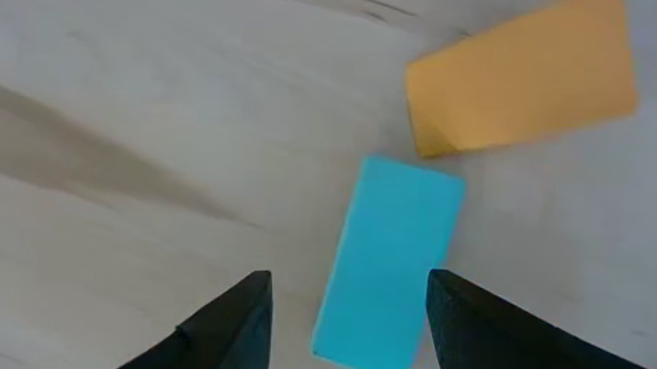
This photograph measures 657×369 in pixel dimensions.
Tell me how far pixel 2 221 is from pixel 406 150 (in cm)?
14.4

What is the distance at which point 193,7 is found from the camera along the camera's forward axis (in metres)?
0.153

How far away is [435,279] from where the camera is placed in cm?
10.1

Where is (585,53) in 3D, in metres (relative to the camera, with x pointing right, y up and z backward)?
(0.057, 0.029, -0.105)

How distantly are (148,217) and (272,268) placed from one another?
46 millimetres

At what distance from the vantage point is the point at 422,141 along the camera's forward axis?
14.2cm

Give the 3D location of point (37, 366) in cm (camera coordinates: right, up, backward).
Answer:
(-10.5, -6.6, -15.8)

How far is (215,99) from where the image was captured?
152 mm

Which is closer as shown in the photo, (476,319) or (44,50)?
(476,319)

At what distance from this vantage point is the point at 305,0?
0.150m

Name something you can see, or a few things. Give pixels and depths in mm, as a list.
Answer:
- orange bar (522, 70): 118 mm
- teal bar (386, 267): 127 mm

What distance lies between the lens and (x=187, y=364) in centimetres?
6.1

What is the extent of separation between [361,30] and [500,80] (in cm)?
4.7

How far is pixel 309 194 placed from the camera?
149 millimetres

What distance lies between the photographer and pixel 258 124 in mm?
151

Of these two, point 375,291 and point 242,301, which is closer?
point 242,301

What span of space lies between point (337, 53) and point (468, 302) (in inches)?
3.63

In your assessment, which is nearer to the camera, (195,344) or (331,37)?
(195,344)
